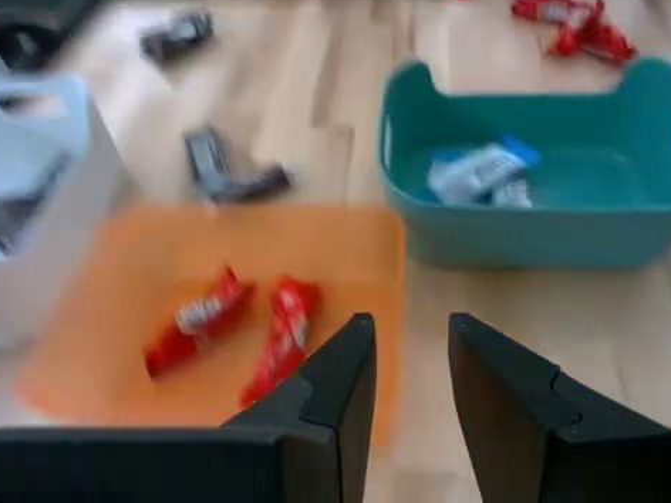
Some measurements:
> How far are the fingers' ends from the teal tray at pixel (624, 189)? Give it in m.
Distance is 0.303 m.
